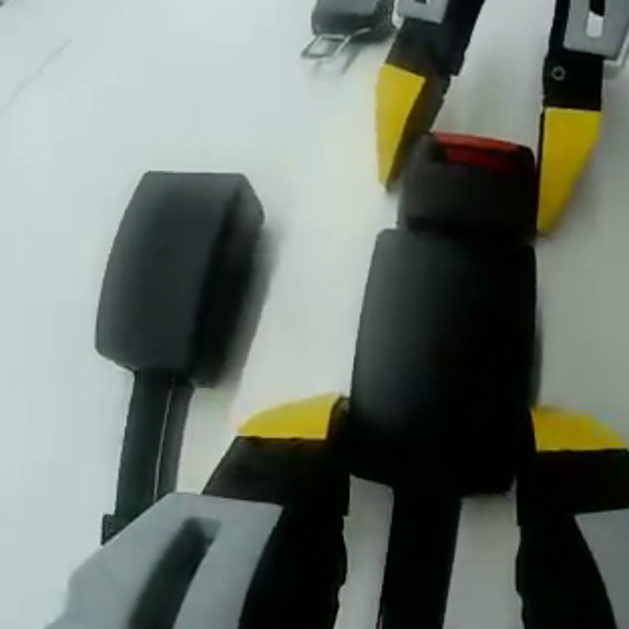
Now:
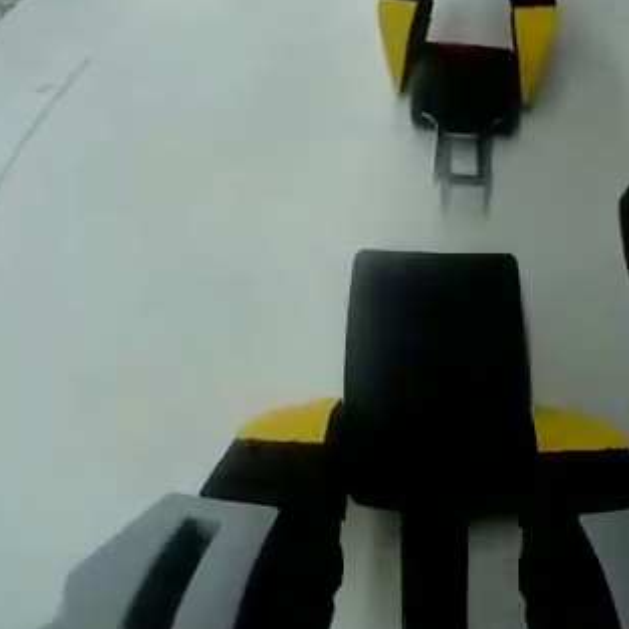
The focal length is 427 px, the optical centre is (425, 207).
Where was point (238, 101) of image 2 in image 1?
[165, 65]
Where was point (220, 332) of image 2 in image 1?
[93, 219]
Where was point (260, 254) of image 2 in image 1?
[136, 169]
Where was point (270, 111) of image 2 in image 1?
[184, 73]
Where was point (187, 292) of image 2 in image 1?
[84, 192]
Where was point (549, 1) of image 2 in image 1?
moved
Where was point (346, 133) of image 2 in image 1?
[228, 90]
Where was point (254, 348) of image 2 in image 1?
[109, 231]
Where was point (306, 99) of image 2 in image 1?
[212, 65]
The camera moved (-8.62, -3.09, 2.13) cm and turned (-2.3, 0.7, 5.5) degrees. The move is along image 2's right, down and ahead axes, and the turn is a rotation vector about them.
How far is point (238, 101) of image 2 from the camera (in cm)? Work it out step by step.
Match in image 1: (165, 65)
Lens distortion: too large to triangulate
Estimated depth ≈ 21.5 cm
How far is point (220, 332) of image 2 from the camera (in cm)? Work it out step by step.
Match in image 1: (93, 219)
Lens distortion: too large to triangulate
Estimated depth ≈ 13.7 cm
